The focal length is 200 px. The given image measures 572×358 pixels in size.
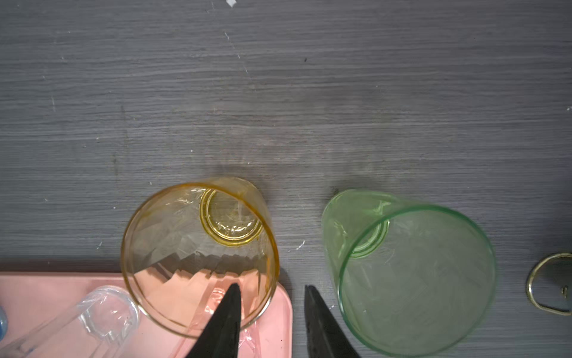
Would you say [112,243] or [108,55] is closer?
[108,55]

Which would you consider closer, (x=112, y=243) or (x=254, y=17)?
(x=254, y=17)

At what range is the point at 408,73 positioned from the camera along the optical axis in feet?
0.57

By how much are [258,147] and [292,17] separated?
0.10m

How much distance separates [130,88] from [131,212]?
0.11 metres

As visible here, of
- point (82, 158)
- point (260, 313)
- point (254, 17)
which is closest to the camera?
point (260, 313)

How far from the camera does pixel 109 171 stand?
19.0cm

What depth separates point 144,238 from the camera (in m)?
0.12

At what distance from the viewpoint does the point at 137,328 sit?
21.3 cm

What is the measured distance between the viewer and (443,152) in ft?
0.60

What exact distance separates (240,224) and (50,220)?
7.42 inches

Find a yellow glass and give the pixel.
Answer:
(198, 248)

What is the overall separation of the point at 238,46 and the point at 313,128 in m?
0.09

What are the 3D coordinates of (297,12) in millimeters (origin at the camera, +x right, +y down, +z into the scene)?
(20, -131, 167)

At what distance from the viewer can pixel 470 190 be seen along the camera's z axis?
189 millimetres

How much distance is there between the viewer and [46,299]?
20.9cm

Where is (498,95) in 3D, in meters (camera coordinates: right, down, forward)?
(0.197, -0.070, 0.176)

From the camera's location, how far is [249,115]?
7.09 inches
